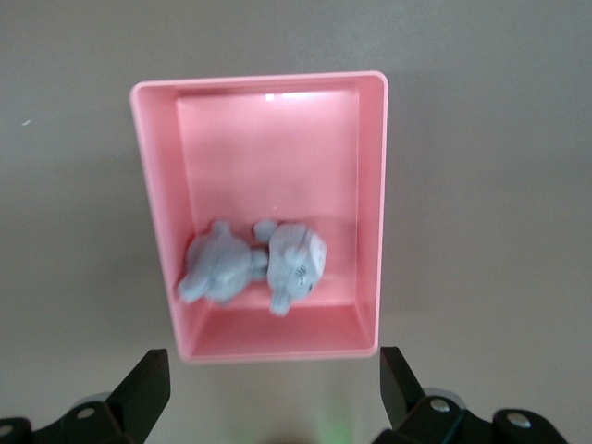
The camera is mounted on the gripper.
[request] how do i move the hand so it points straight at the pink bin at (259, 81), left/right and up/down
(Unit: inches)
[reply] Left 0.9 inches and up 6.8 inches.
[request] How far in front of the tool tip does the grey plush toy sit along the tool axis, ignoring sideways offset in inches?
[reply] 11.6 inches.
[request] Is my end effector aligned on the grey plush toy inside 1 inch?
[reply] No.
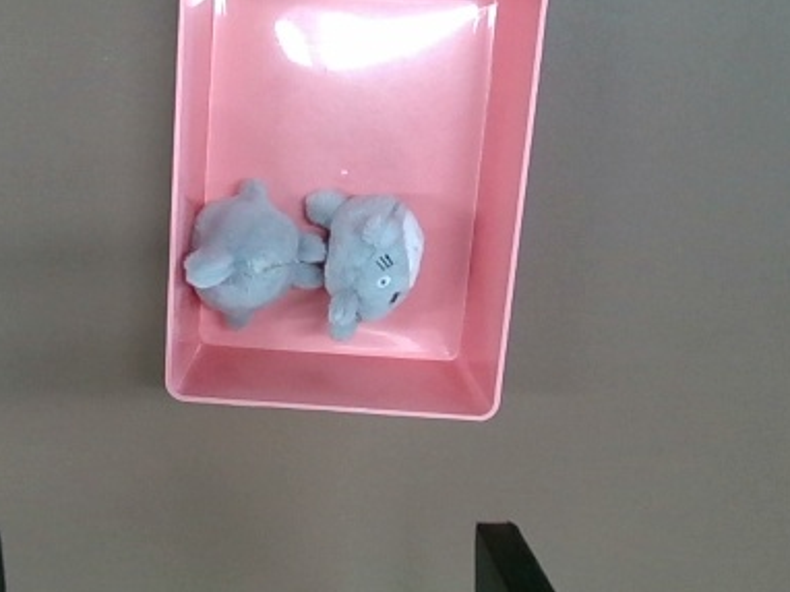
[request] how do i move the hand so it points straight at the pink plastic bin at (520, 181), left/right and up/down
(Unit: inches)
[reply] Right 6.7 inches and up 2.4 inches.
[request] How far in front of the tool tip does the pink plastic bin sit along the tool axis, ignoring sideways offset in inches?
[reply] 15.3 inches.
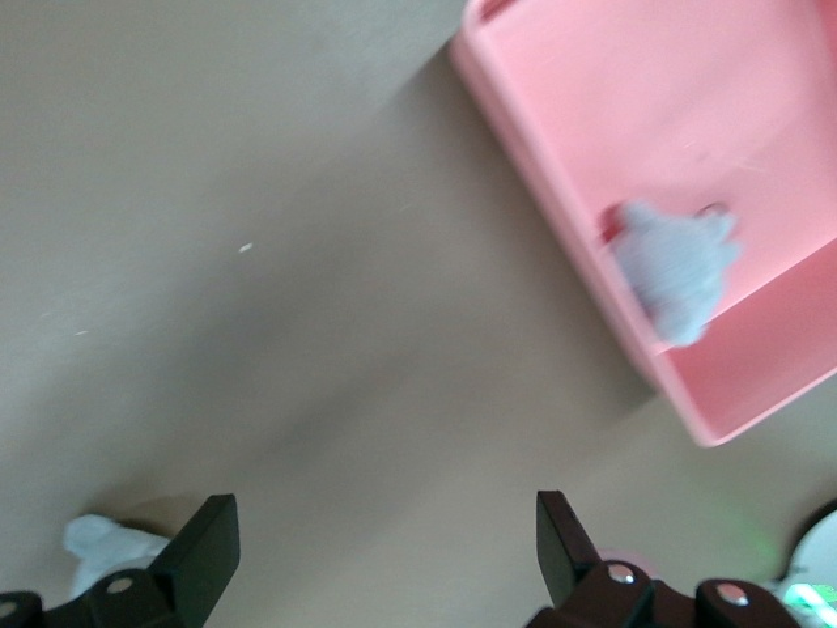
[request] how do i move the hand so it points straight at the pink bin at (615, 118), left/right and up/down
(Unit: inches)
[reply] Right 5.8 inches and up 6.9 inches.
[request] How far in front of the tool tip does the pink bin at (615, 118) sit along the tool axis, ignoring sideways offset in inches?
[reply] 8.1 inches.
